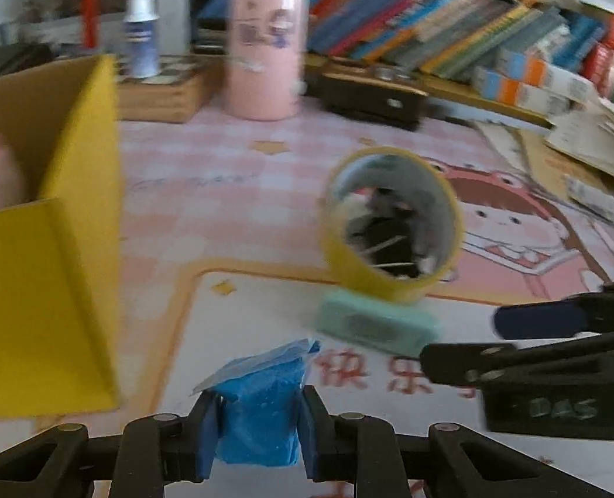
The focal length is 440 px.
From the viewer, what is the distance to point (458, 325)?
26.1 cm

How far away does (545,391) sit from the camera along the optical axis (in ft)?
0.356

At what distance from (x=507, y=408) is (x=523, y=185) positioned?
1.282ft

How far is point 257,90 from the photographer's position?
45.8cm

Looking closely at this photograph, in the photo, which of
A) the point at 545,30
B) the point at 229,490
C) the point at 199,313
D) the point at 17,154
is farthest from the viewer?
the point at 545,30

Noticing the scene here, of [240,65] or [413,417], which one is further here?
[240,65]

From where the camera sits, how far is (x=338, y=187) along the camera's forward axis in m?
0.259

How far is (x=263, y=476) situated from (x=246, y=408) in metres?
0.064

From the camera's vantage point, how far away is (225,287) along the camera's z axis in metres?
0.262

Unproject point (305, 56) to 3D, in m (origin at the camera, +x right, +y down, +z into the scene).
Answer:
(0.003, -0.284, 0.602)

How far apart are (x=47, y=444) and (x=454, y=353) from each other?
14.6 cm

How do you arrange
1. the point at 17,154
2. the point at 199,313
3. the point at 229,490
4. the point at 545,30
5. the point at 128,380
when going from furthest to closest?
the point at 545,30 → the point at 17,154 → the point at 199,313 → the point at 128,380 → the point at 229,490

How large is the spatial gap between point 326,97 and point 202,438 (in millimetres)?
470

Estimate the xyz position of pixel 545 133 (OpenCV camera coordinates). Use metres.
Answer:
(0.352, -0.175, 0.560)

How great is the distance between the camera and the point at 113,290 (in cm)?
21.7

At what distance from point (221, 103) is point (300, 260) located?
1.022 feet

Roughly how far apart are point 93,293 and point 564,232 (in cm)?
40.8

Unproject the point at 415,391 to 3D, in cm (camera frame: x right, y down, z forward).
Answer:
(5.9, 7.4, 21.8)

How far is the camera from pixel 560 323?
7.46 inches

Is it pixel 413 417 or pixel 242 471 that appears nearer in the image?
pixel 242 471

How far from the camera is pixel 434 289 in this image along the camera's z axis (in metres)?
0.285

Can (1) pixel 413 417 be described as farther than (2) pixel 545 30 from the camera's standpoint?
No

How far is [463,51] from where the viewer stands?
0.587 meters
